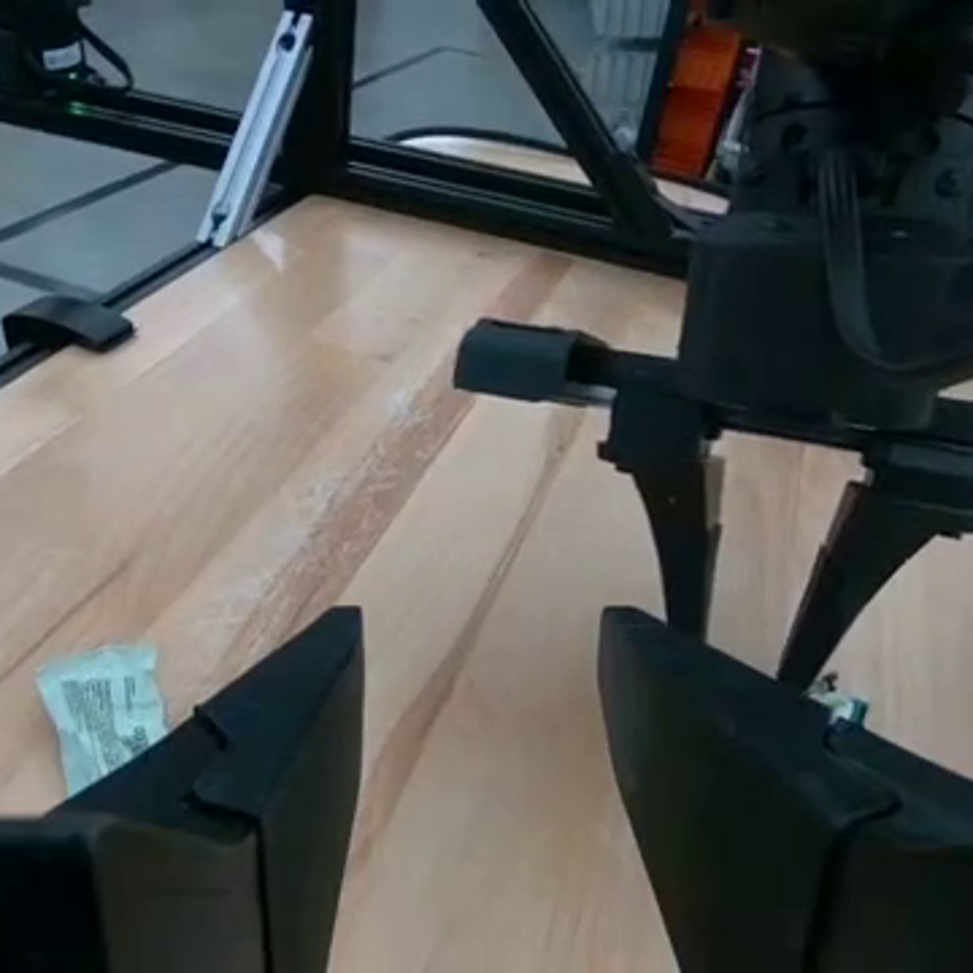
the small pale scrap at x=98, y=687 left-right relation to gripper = left
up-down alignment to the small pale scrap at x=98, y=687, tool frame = 3 inches down
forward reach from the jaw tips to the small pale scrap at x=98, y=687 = 4 inches
